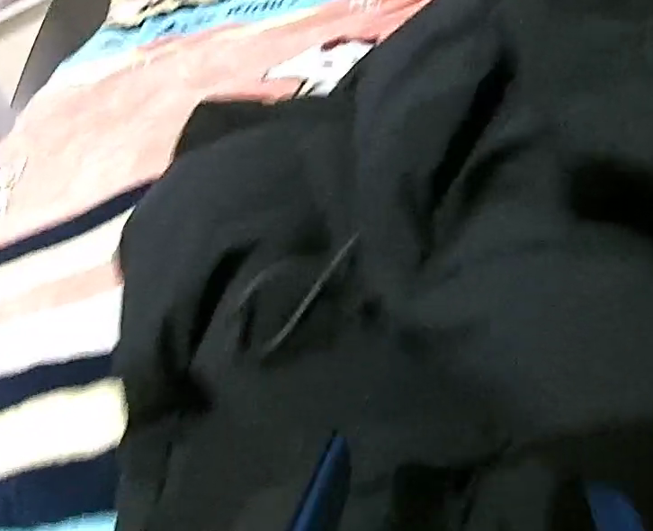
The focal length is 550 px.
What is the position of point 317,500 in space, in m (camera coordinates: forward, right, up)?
(0.093, -0.003, -0.042)

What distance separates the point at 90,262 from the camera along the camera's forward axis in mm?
375

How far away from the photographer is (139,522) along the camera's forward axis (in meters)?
0.176

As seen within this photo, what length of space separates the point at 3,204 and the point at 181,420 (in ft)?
1.553

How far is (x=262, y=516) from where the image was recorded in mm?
88

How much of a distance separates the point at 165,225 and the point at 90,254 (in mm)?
187

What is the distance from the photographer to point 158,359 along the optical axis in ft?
0.679

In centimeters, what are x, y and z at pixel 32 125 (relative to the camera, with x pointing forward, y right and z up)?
(72.1, -44.8, 20.4)

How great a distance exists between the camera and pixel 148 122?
54.5 cm

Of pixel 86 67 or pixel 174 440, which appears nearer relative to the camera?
pixel 174 440

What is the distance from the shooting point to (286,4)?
947mm

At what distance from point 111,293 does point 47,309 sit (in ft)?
0.192

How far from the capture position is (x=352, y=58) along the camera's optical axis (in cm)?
57.0

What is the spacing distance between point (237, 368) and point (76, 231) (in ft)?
0.947

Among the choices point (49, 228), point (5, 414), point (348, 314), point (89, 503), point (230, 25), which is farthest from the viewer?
point (230, 25)

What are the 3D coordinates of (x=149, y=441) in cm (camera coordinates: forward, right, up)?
(20.3, -7.3, -6.6)

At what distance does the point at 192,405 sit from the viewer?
204mm

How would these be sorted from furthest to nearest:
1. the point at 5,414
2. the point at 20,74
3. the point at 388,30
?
the point at 20,74, the point at 388,30, the point at 5,414

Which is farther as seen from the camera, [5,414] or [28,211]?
[28,211]

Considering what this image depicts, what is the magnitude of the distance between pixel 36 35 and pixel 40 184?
2.777 ft

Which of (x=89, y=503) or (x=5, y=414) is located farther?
(x=5, y=414)

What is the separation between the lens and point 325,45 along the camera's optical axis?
628 mm

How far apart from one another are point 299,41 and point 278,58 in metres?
0.069
